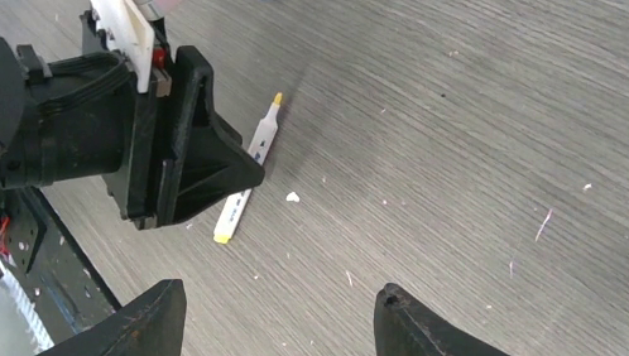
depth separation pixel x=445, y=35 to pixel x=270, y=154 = 7.3 centimetres.
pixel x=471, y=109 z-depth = 28.1 centimetres.
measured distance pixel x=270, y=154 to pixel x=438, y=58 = 12.6 centimetres.
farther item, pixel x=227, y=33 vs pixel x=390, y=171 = Pixel x=227, y=33.
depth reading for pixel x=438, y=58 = 29.3 centimetres.
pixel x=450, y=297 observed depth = 28.3 centimetres.
